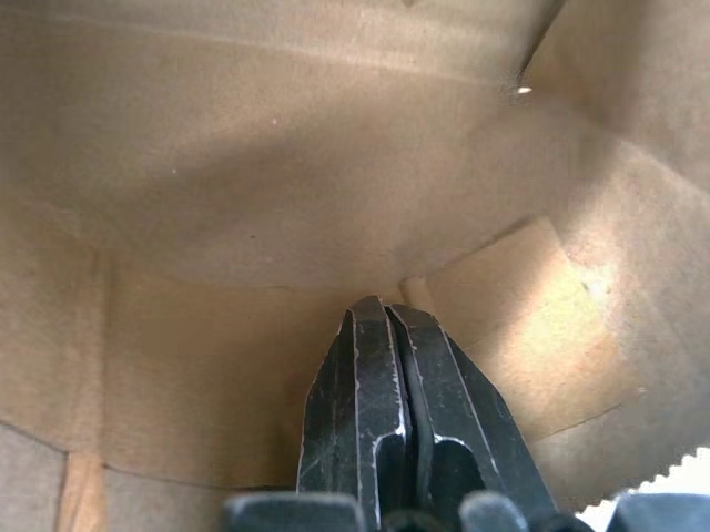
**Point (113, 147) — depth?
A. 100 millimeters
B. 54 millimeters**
A

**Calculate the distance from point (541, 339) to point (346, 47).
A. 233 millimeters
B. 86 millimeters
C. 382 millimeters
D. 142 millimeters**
B

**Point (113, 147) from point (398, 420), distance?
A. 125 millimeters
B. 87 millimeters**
B

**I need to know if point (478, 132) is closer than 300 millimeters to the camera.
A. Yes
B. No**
A

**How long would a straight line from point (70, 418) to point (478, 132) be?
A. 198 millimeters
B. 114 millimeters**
B

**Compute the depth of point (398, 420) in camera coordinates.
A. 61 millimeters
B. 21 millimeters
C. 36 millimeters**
A

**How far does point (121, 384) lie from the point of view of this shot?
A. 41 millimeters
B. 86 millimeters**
B

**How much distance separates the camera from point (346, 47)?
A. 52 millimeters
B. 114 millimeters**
B

